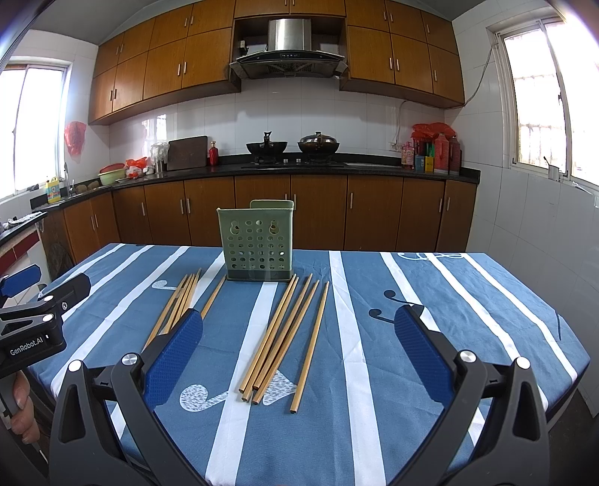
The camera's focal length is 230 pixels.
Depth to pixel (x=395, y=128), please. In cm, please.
186.1 centimeters
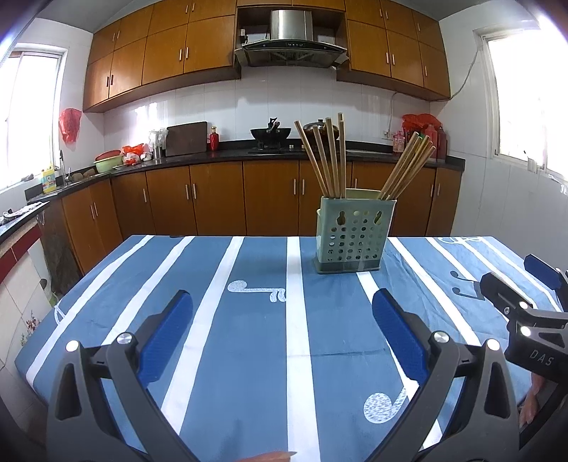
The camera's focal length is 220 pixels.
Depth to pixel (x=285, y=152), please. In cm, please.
144.3 centimeters
